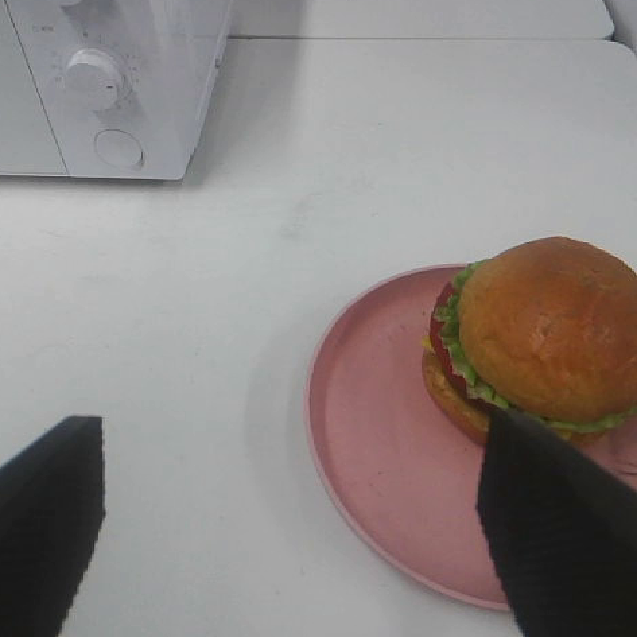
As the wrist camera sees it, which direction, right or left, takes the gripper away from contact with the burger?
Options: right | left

left

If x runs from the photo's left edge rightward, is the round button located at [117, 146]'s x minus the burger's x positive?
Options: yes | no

no

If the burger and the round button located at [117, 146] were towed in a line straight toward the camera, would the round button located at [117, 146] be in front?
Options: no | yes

no

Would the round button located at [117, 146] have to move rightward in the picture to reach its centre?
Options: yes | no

yes

